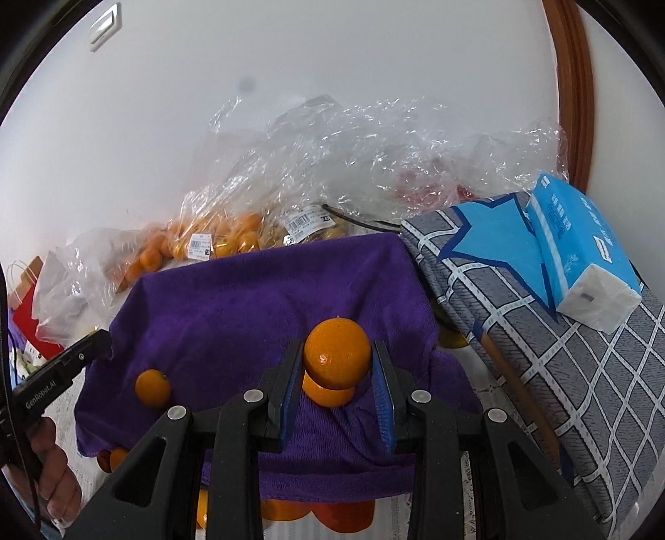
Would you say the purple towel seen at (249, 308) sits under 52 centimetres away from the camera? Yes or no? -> yes
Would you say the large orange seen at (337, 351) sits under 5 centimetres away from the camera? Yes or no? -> no
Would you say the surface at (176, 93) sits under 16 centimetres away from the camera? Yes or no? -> no
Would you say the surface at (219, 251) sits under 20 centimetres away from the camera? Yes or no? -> no
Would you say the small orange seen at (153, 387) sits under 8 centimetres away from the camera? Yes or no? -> no
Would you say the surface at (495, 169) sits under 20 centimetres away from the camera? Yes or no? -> no
